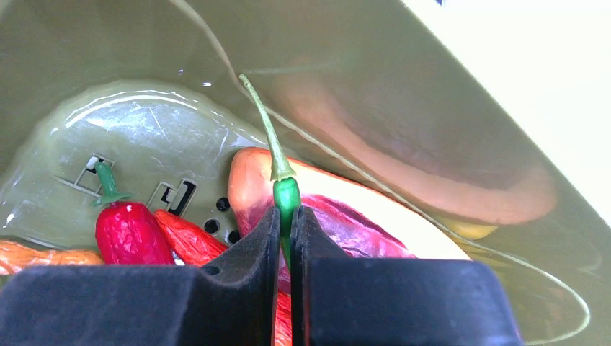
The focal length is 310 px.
How far do you reckon the spot at pixel [94, 213] is from the spot at pixel [457, 207]? Measure in millimeters. Number only.
219
distance camera the spot at pixel [94, 213]
Measure in millimeters. Number only.
165
distance from camera to the spot at pixel [457, 207]? Measure in millimeters. Number only.
209
Given the spot at pixel [511, 66] and the spot at pixel [246, 187], return the one closer to the camera.
spot at pixel [246, 187]
How far off is the spot at pixel [135, 102] from whoever took this picture? Measure in millimeters. Number only.
170
How far away does the spot at pixel [571, 328] sit from the point where this was shot? Measure in millimeters. Number only.
222
